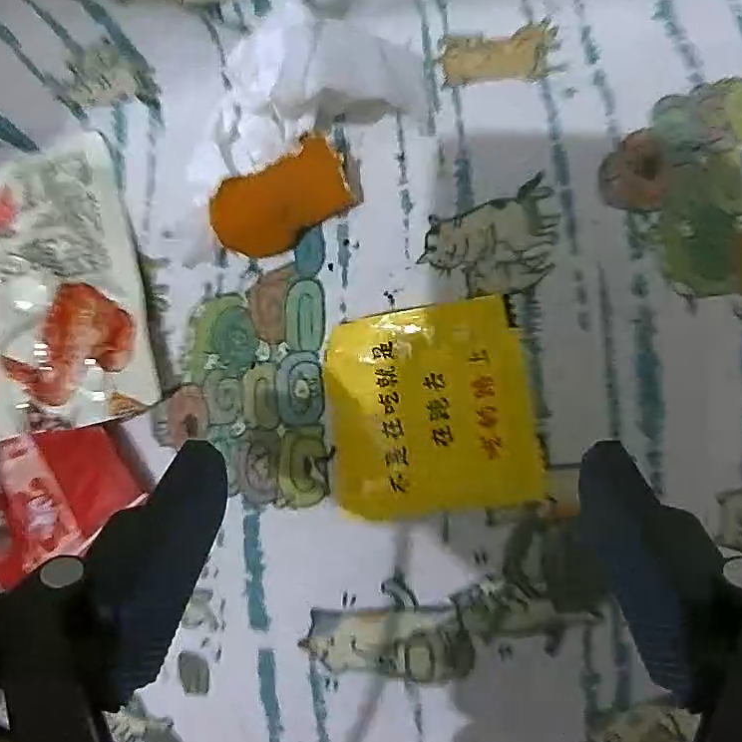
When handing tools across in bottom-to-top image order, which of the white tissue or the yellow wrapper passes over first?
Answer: The yellow wrapper.
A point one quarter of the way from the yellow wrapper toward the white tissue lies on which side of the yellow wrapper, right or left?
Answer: Left.
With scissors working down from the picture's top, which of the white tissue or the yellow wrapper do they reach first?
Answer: The white tissue.
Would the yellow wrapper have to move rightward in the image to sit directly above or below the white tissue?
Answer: No.
